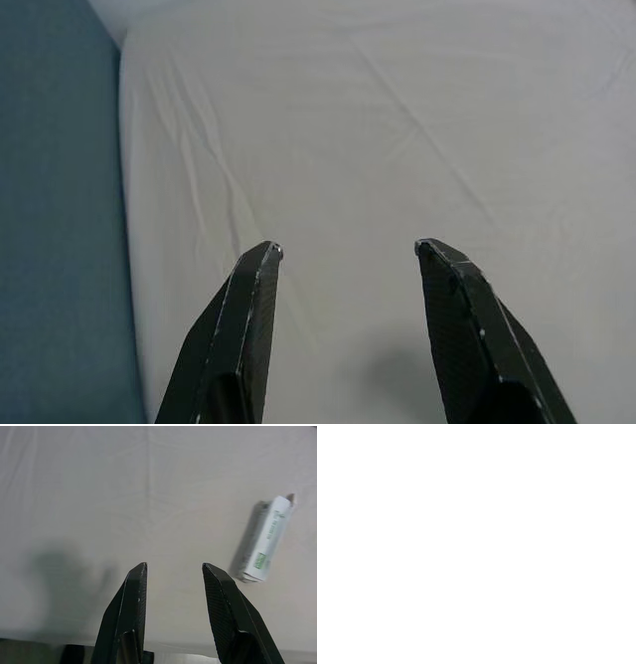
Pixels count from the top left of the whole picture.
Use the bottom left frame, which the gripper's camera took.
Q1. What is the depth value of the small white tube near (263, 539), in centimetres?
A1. 30.5

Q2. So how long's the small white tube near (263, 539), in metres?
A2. 0.148

